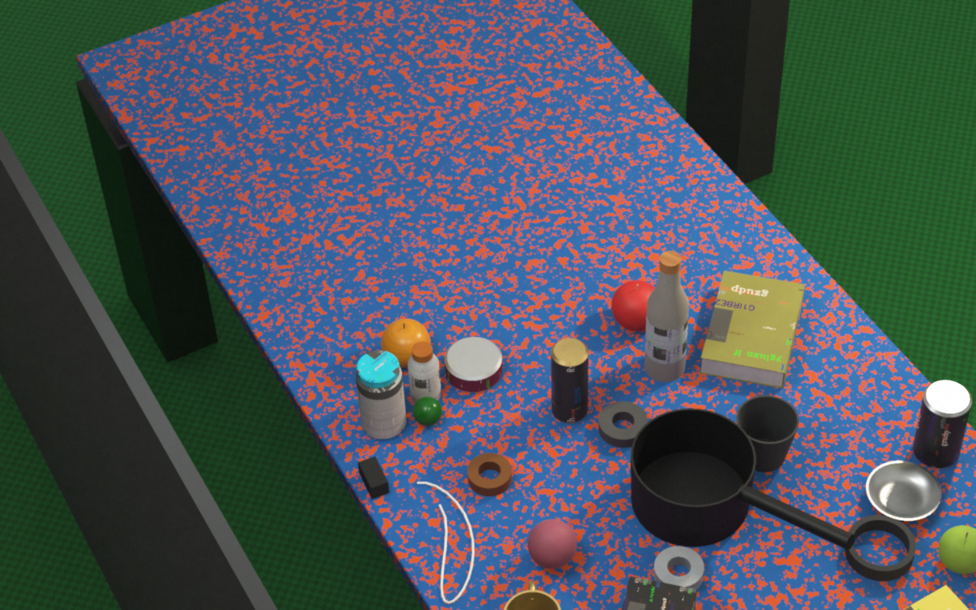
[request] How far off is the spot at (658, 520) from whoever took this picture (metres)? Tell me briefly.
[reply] Maybe 2.69 m.
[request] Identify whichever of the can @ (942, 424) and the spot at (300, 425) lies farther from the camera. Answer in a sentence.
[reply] I think the spot at (300, 425).
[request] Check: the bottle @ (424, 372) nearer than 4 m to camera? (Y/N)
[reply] Y
